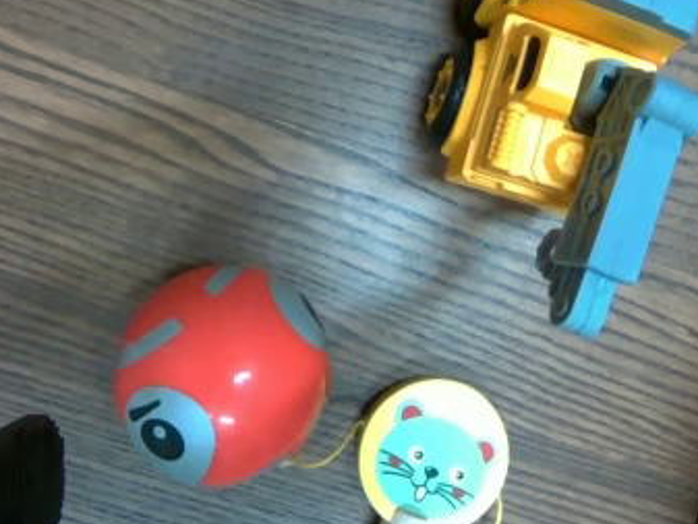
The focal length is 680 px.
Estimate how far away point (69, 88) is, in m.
0.210
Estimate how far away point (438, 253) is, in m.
0.228
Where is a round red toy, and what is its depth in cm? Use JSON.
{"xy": [222, 375], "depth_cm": 16.1}
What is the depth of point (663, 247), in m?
0.241
